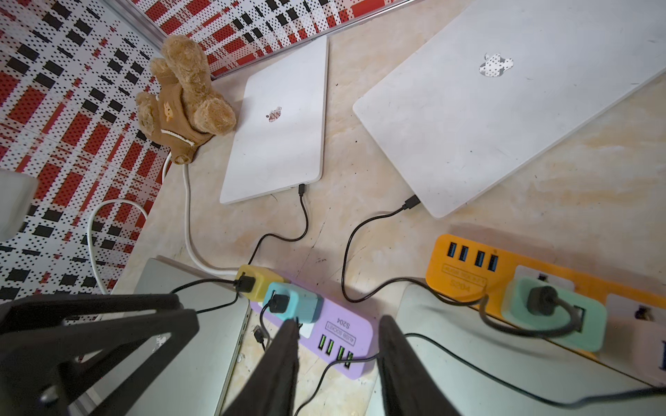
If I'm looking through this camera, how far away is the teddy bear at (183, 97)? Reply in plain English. Relative to the camera, the teddy bear at (183, 97) sits at a depth of 49.1 centimeters.
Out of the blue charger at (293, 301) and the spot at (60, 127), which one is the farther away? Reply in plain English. Out of the blue charger at (293, 301) and the spot at (60, 127), the one further from the camera is the spot at (60, 127).
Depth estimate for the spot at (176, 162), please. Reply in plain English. The z-distance from the camera to the spot at (176, 162) is 54.9 centimeters.
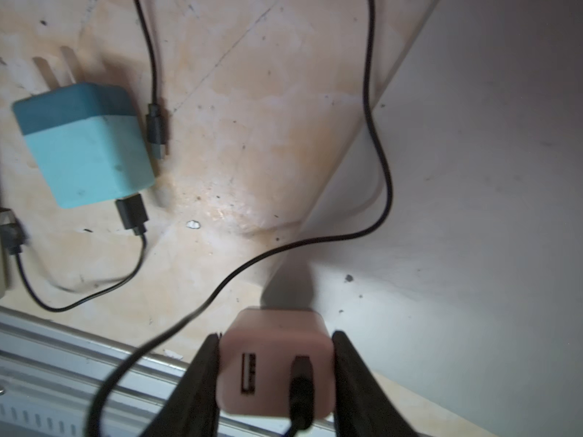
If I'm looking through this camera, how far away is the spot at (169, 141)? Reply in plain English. Relative to the camera, the spot at (169, 141) sits at a depth of 12.1 centimeters.
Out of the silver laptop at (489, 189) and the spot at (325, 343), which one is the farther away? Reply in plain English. Out of the silver laptop at (489, 189) and the spot at (325, 343), the one further from the camera is the silver laptop at (489, 189).
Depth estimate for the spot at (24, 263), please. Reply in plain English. The z-distance from the camera to the spot at (24, 263) is 15.0 centimeters.
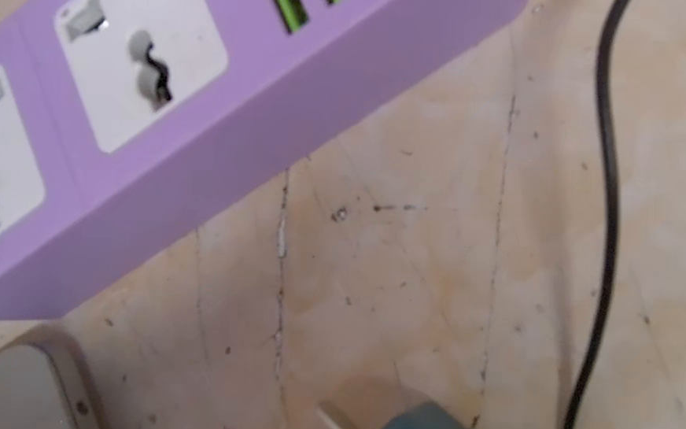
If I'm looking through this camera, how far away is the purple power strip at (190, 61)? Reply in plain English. Relative to the camera, the purple power strip at (190, 61) sits at a depth of 11.5 centimeters.
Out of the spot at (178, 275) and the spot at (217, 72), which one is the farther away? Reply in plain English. Out of the spot at (178, 275) and the spot at (217, 72), the one further from the camera is the spot at (178, 275).
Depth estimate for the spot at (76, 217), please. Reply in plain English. The z-distance from the camera to the spot at (76, 217) is 12.3 centimeters.
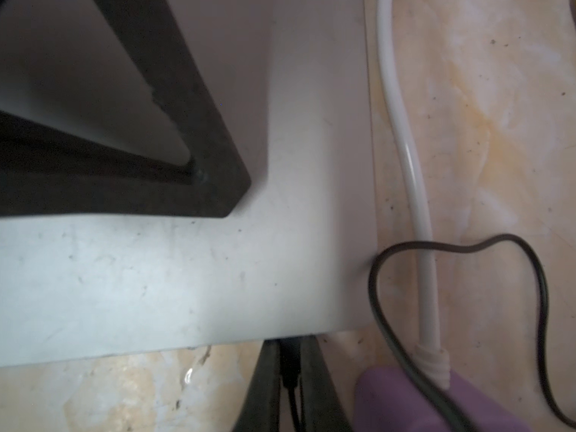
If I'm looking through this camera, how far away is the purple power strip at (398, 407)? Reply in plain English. Relative to the camera, the purple power strip at (398, 407) sits at a depth of 7.9 centimeters.
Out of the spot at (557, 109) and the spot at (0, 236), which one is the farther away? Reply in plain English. Out of the spot at (557, 109) and the spot at (0, 236), the one further from the camera is the spot at (557, 109).
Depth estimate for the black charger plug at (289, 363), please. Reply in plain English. The z-distance from the camera to the black charger plug at (289, 363) is 9.2 centimeters.
